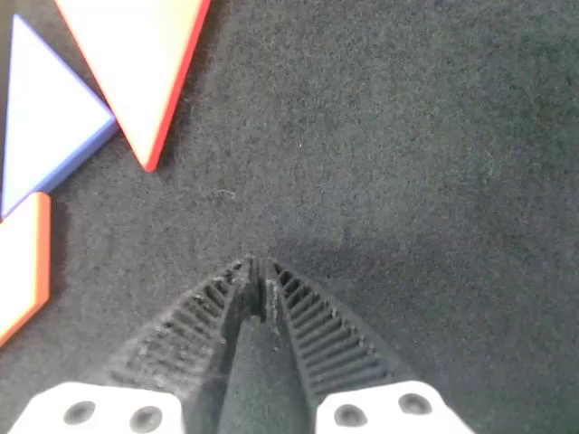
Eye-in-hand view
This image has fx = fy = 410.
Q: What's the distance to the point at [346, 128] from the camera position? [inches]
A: 5.3 in from the camera.
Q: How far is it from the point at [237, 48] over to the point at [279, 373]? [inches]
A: Roughly 4.2 in.
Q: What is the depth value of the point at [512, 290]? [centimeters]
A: Roughly 13.3 cm from the viewpoint.
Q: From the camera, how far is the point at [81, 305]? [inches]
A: Looks like 5.1 in.
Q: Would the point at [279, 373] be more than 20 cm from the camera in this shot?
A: no
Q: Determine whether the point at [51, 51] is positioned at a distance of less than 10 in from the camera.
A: yes
